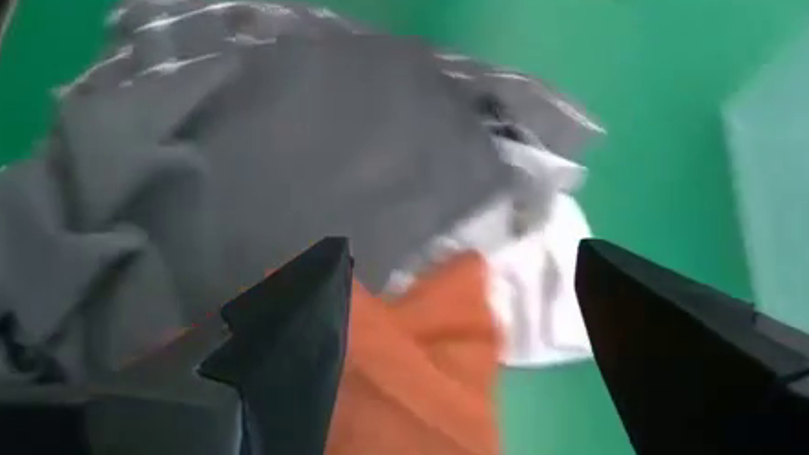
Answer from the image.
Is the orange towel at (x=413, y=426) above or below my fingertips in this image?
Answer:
below
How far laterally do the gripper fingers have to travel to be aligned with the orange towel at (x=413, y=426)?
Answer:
left 0.013 m
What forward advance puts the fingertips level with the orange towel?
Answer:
0.090 m
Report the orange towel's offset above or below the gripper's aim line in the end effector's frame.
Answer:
down 0.128 m
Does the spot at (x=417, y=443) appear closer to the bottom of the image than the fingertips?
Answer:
yes
